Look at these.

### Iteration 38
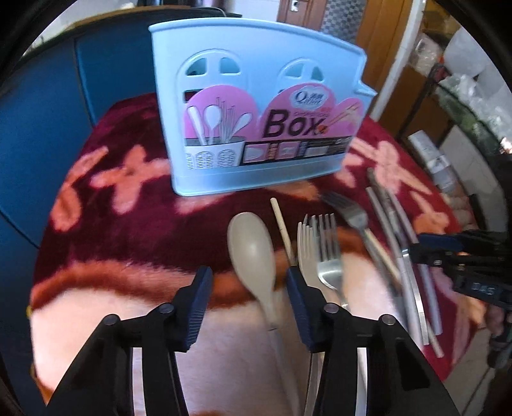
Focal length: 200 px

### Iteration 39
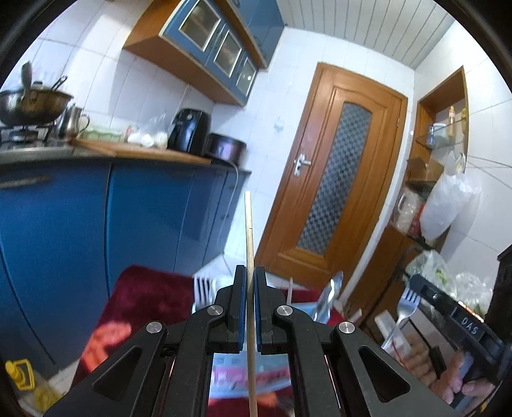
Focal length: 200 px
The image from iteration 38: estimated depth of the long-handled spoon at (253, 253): 0.13m
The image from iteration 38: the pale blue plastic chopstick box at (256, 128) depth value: 0.13m
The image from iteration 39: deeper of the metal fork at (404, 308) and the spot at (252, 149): The spot at (252, 149)
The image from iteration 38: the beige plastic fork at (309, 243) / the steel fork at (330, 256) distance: 0.02m
